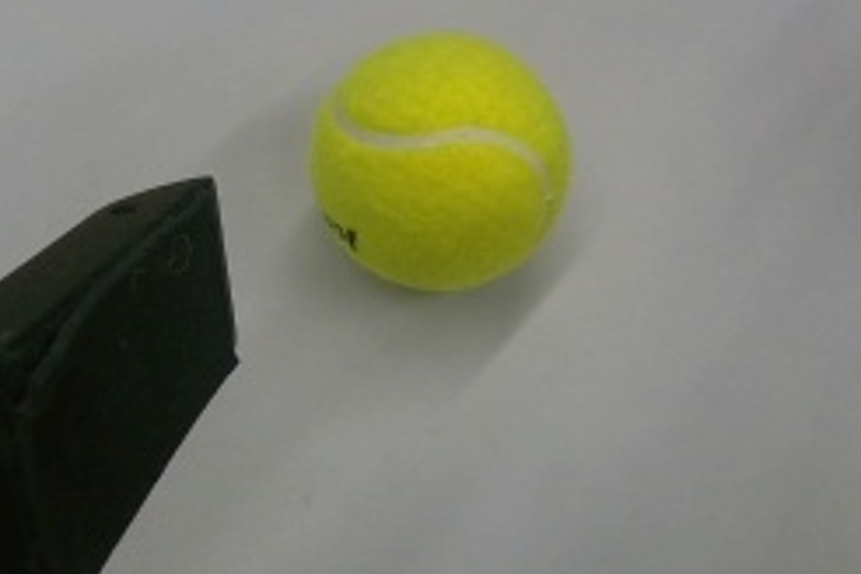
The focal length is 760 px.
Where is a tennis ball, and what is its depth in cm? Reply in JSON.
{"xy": [442, 131], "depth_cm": 16.8}
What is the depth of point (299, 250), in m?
0.215
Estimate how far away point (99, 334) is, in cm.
6.7
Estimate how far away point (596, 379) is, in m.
0.214
